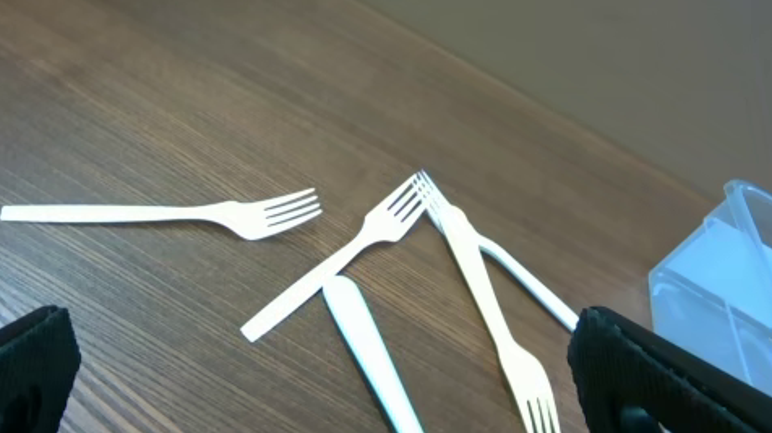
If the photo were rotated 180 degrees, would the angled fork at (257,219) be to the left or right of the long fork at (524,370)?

right

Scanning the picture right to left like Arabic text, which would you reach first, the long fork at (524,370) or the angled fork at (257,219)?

the long fork

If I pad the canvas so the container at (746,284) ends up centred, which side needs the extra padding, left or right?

right

